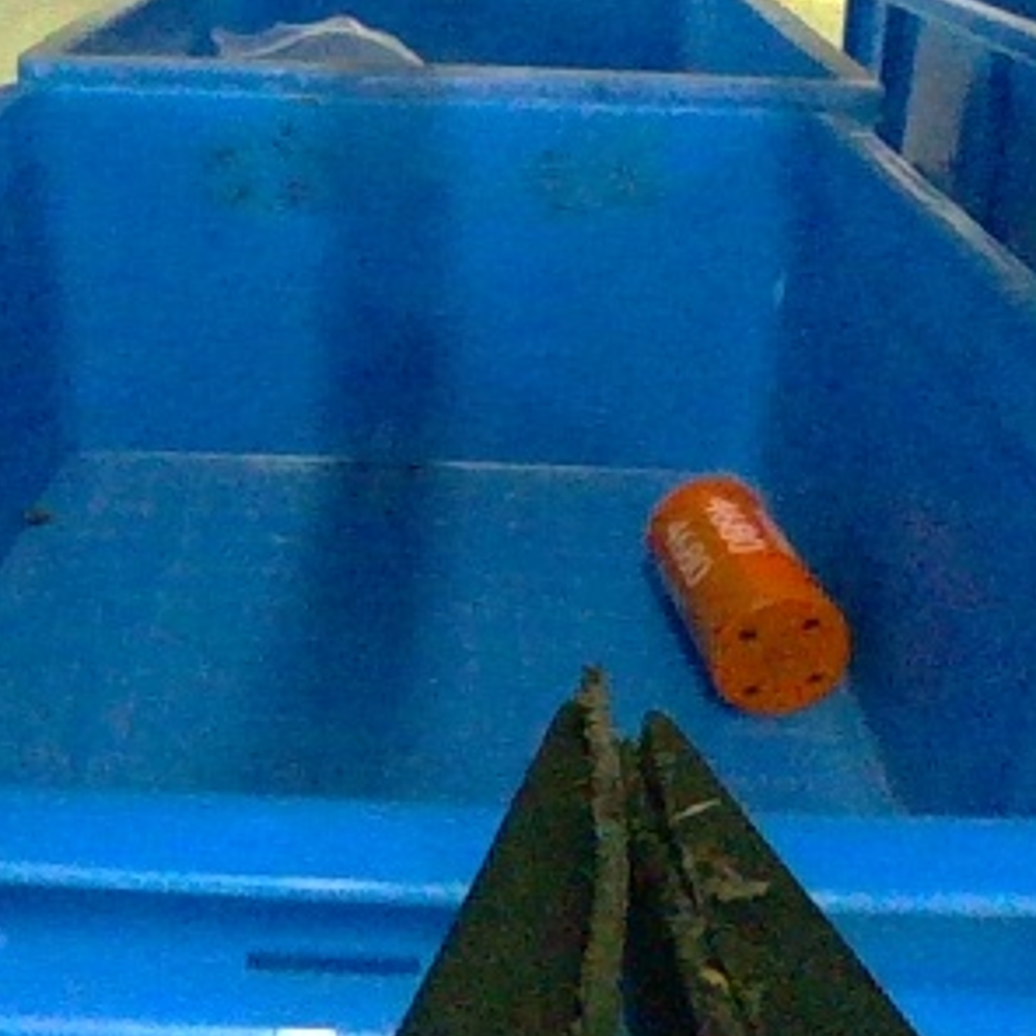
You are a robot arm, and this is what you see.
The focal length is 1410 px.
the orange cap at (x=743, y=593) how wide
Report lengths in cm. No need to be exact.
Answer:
The orange cap at (x=743, y=593): about 4cm.
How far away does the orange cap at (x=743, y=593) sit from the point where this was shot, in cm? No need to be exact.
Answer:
43cm.
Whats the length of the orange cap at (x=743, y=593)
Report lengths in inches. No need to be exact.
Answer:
I'd say 3in.
